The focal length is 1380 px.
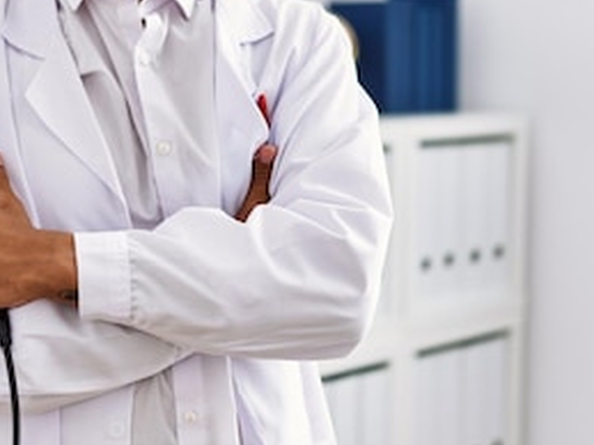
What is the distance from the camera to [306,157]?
1504mm

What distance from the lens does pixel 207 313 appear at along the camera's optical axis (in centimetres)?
136

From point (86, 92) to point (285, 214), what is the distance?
25 centimetres

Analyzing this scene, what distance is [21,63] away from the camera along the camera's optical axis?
58.0 inches

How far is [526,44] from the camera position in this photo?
326cm

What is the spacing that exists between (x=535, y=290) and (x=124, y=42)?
6.58 feet

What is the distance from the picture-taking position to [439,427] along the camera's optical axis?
314cm

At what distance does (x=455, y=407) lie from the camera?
125 inches

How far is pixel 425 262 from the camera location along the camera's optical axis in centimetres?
306

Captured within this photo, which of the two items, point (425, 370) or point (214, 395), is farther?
point (425, 370)

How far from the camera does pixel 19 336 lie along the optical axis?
4.45 ft

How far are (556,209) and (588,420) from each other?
0.49 meters

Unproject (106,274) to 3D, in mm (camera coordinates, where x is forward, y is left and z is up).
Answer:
(1349, 186, -50)

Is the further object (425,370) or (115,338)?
(425,370)

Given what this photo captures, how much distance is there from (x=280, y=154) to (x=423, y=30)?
1.77 m

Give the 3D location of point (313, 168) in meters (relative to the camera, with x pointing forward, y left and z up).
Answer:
(1.49, -0.02, 0.06)

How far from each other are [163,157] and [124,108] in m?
0.07

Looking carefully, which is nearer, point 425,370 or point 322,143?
point 322,143

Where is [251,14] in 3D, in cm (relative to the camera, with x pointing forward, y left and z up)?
(159, 5, 24)

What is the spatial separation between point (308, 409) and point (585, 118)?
177 centimetres

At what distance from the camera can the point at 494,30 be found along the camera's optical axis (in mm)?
3313
